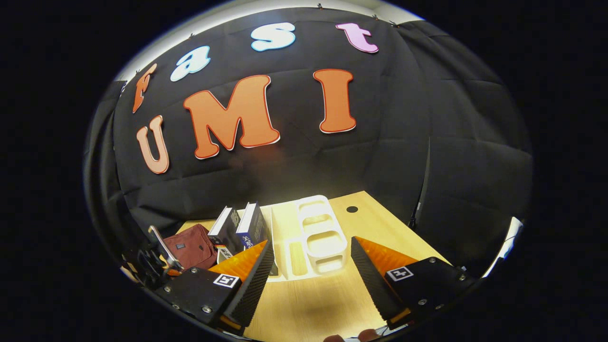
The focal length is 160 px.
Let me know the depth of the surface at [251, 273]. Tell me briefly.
Estimated at 3.2 inches.
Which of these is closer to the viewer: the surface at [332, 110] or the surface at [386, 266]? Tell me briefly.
The surface at [386, 266] is closer to the camera.
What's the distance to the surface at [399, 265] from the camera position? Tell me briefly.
That's 2.9 inches.
